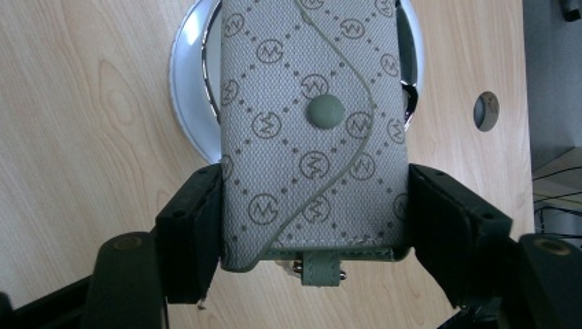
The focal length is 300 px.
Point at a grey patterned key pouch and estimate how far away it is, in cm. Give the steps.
Position in the image: (316, 162)
Edges: (223, 143), (404, 142)
Size in pixels = sqrt((404 - 223)^2 + (143 - 142)^2) = 181 px
Real size: about 5.3 cm
Distance = focal length * real size / size in pixels = 300 * 5.3 / 181 = 8.8 cm
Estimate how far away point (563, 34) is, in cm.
134.8
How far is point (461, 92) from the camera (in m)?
0.34
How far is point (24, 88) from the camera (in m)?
0.18
